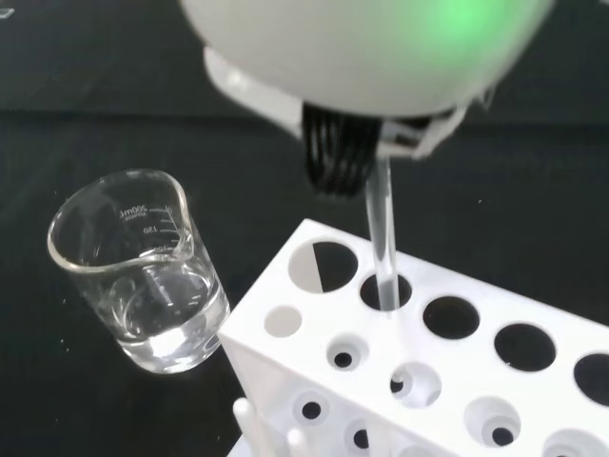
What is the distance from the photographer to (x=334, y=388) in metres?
0.216

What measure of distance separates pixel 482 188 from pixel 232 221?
172 millimetres

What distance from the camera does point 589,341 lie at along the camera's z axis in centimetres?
21.3

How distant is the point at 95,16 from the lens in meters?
0.654

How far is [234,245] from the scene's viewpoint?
0.392 m

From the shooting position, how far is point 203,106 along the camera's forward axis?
506 millimetres

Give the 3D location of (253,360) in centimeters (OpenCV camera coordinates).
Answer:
(-2.3, 5.5, 24.4)

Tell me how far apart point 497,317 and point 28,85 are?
52.2 cm

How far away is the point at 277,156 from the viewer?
44.6cm

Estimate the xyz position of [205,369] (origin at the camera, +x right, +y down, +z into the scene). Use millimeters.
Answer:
(-58, 80, 330)

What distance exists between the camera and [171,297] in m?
0.298

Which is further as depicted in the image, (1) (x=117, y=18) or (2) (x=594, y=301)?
(1) (x=117, y=18)

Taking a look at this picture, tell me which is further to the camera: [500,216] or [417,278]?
[500,216]

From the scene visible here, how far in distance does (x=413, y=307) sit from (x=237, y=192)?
0.221m

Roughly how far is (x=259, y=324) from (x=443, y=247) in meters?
0.165

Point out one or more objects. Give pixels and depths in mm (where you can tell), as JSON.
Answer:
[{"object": "glass rod", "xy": [383, 238]}, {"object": "beaker", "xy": [143, 271]}, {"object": "white test tube rack", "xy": [447, 381], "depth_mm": 211}]

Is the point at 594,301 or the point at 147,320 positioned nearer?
the point at 147,320

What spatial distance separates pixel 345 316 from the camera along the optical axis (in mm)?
236
